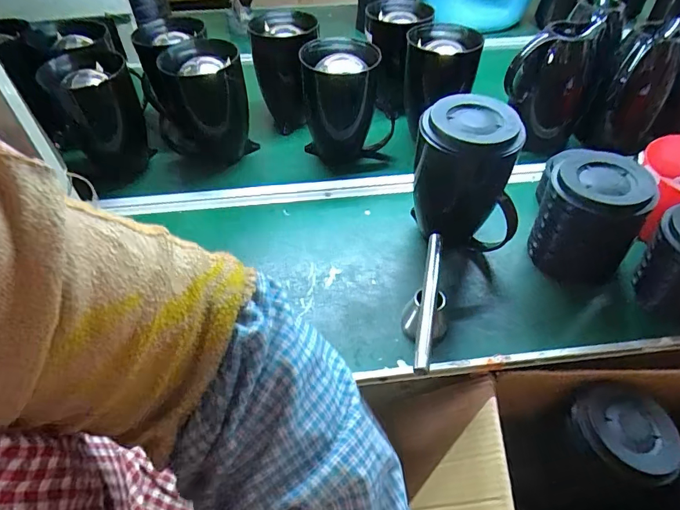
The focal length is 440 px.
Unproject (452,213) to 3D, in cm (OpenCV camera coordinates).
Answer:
(16.7, -6.1, 64.7)

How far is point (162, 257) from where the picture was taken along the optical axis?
0.216m

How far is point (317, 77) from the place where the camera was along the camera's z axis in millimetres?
718

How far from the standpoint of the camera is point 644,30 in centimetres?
75.5

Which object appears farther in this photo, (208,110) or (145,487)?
(208,110)

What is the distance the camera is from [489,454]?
502 mm

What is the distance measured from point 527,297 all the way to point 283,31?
0.595 m

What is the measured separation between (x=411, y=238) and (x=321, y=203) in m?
0.160

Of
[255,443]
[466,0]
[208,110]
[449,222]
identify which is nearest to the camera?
[255,443]

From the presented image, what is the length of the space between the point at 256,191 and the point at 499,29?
98.0 cm

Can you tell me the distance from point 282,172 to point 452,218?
1.201ft

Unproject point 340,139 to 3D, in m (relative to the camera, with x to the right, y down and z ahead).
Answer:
(0.001, -0.211, 0.804)

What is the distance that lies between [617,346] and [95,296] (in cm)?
58.5

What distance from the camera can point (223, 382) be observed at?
21.7 centimetres

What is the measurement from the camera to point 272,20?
824 millimetres

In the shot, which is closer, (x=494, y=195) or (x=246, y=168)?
(x=494, y=195)

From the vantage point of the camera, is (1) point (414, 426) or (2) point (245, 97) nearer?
(1) point (414, 426)

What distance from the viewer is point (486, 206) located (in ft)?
2.012

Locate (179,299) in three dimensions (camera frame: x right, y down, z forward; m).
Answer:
(-0.077, 0.021, 0.211)

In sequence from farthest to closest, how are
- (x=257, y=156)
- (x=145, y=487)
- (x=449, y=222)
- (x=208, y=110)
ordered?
1. (x=257, y=156)
2. (x=208, y=110)
3. (x=449, y=222)
4. (x=145, y=487)

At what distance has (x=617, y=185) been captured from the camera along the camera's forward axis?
1.829 feet

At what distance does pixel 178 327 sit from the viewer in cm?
20.6
